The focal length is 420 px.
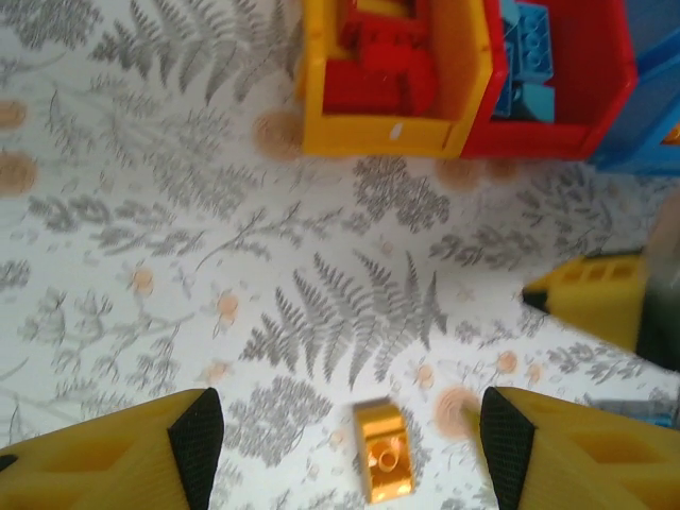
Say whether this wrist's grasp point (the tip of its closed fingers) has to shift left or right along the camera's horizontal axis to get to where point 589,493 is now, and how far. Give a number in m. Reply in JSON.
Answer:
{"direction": "right", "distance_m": 0.031}

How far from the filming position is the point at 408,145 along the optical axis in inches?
11.70

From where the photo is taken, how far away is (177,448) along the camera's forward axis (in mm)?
72

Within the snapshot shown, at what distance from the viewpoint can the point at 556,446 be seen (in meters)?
0.063

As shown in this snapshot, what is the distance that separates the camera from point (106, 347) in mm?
264

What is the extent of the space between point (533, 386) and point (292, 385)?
0.651 feet

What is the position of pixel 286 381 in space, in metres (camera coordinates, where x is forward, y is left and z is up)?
(0.290, 0.040, -0.088)

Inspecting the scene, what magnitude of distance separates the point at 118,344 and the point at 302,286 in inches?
4.96

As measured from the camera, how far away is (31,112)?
0.881ft

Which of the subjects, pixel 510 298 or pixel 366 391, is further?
pixel 510 298

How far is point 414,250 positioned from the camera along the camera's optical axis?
0.325m

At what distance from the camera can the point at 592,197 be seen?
37.5 centimetres

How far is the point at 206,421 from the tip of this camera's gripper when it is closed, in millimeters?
31

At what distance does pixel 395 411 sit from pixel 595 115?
274 mm

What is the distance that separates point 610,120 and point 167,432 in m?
0.367

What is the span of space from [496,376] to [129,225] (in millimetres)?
296

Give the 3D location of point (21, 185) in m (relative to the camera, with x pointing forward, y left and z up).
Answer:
(0.262, 0.206, 0.045)

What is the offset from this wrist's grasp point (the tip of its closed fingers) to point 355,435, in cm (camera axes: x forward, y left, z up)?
(20.4, -0.7, -9.5)

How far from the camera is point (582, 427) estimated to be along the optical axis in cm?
6.9

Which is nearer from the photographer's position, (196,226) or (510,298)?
(196,226)

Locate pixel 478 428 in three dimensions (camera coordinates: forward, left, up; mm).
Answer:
(321, -105, -135)

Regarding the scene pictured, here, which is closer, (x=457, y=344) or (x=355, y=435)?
(x=355, y=435)

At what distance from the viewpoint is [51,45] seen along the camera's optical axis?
0.906ft

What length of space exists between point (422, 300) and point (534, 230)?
4.84 inches

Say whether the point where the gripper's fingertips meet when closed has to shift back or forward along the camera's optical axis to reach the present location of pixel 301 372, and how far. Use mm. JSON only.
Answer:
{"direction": "forward", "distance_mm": 199}
